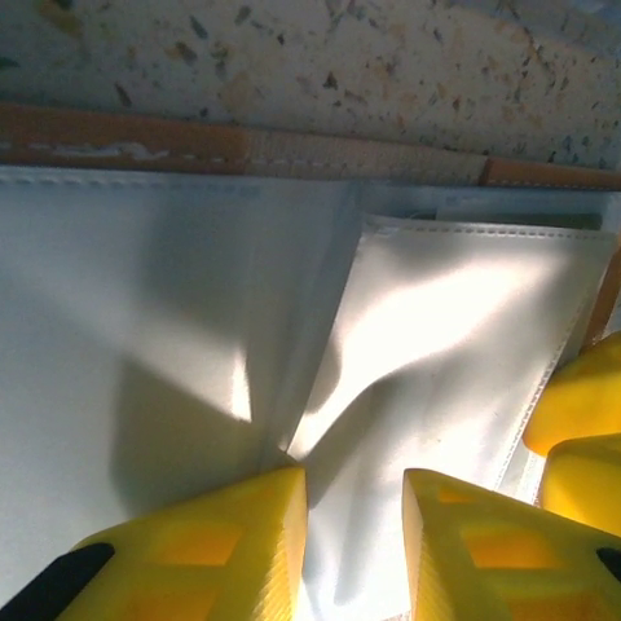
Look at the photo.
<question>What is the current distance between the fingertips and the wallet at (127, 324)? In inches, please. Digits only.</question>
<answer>2.0</answer>
